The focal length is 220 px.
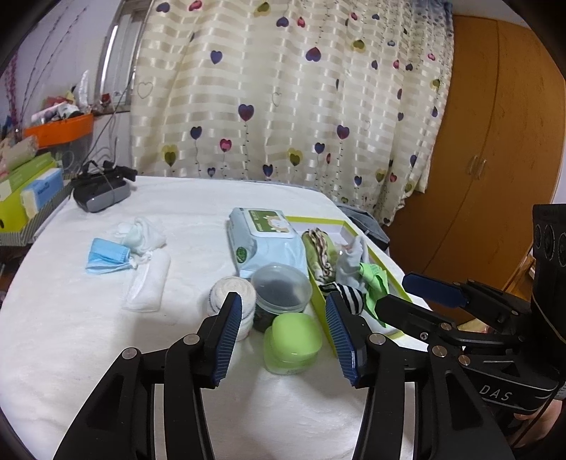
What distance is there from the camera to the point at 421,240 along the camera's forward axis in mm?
963

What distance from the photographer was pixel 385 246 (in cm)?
78.4

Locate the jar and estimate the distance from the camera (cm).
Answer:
(281,292), 23.1 cm

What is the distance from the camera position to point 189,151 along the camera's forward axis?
2.075 feet

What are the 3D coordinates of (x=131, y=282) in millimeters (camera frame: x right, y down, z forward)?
(-205, 57, 242)

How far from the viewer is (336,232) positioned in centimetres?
47.8

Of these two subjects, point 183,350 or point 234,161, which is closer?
point 183,350

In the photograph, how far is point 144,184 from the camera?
0.474 meters

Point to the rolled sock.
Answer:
(223, 288)

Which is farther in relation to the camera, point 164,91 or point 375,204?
point 375,204

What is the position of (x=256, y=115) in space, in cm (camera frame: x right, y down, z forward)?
(-9.0, -43.3, 66.3)

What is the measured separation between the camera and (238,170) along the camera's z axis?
795 mm

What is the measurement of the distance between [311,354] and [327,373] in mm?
65

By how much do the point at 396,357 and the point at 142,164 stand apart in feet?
2.386

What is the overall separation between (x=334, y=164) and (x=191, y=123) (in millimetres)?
627

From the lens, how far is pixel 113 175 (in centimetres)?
37.0

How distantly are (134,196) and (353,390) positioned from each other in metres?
0.563

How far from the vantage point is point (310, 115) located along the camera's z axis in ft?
2.338
